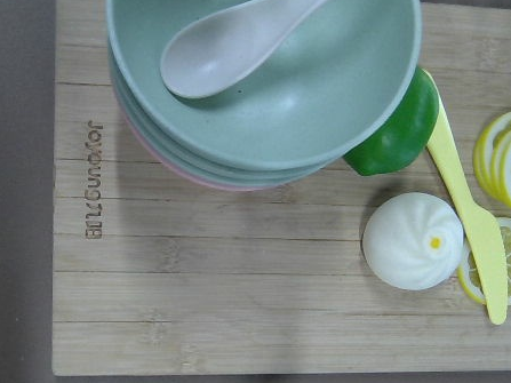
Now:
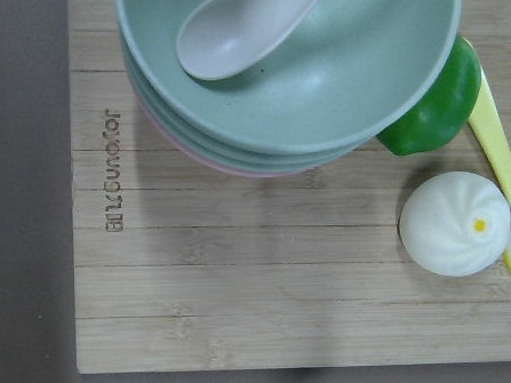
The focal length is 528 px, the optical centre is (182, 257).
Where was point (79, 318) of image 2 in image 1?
[56, 321]
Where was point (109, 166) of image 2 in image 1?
[90, 175]
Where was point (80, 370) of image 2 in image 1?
[55, 373]
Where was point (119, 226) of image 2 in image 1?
[98, 234]
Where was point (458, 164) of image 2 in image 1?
[417, 185]
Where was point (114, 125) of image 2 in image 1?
[97, 136]
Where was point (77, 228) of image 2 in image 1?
[57, 233]
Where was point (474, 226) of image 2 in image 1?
[431, 244]
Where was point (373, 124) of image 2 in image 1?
[341, 144]
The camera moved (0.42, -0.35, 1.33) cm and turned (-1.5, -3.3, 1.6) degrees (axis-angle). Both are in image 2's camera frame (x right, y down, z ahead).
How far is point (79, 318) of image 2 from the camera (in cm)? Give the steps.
In image 1: (56, 321)
Lens distortion: small
Corrected for the turn = (56, 321) rotated by (1.5, 3.3, -1.6) degrees = (90, 309)
Shift in x = 90 - 79 = 11 px
Pixels from centre = 90 - 182 = -92 px
Depth = (focal length * move right - pixels from centre * move ahead) / shift = (528 * 0.42 - (-92) * 1.33) / 11 = (221.76 - (-122.36)) / 11 = 344.12 / 11 = 31.3 cm
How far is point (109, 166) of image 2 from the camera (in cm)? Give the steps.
In image 1: (90, 175)
Lens distortion: small
Corrected for the turn = (90, 175) rotated by (1.5, 3.3, -1.6) degrees = (118, 164)
Shift in x = 118 - 109 = 9 px, too small to triangulate
Depth by eye: about 30.6 cm
